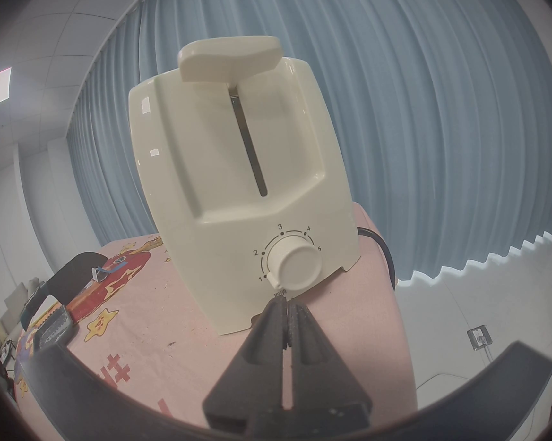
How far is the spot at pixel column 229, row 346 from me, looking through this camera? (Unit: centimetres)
9.3 centimetres

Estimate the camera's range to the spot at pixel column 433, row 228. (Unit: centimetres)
65.3 centimetres

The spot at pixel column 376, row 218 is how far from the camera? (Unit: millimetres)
750 millimetres

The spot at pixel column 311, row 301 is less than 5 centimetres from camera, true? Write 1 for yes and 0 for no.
0

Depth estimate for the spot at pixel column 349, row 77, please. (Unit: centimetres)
49.8 centimetres

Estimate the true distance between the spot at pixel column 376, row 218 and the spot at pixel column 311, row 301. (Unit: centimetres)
80.5 centimetres

